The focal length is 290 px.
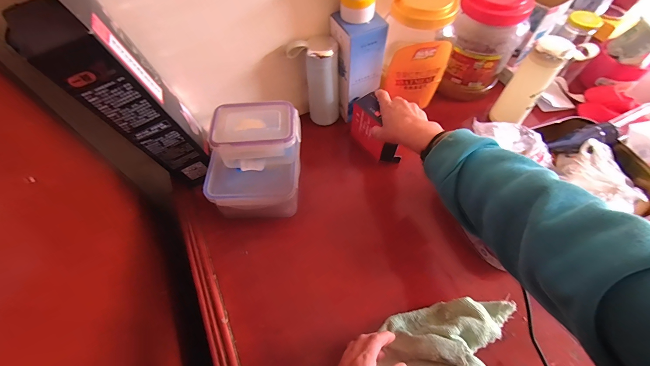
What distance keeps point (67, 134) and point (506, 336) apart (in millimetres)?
662

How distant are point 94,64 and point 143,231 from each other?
265mm

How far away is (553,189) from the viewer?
246 mm

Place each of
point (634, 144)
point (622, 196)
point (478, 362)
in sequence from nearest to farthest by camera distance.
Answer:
point (478, 362)
point (622, 196)
point (634, 144)

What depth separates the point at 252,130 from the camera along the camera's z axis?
0.422m

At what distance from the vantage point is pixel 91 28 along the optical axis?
0.289 m

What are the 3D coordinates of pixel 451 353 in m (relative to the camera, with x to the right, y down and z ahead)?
(0.160, 0.215, 0.362)

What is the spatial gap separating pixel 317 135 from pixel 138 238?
38.1 cm

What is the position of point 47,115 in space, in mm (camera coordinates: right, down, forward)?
(-340, -82, 351)

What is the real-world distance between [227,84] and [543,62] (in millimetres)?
545

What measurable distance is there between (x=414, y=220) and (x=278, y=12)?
0.470 m

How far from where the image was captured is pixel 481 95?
623 millimetres

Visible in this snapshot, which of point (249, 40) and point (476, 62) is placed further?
point (476, 62)

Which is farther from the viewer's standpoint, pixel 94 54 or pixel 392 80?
pixel 392 80

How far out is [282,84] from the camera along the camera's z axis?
0.565m

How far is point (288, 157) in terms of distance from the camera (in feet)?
1.540

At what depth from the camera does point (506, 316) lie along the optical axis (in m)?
0.413

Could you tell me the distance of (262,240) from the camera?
489 millimetres

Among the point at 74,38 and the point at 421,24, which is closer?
the point at 74,38

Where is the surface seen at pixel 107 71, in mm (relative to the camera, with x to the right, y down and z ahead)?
(-245, -125, 322)

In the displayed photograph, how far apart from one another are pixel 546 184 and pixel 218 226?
462 millimetres

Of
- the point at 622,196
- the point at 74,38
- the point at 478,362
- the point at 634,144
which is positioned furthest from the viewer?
the point at 634,144

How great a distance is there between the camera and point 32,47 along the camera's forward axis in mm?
279
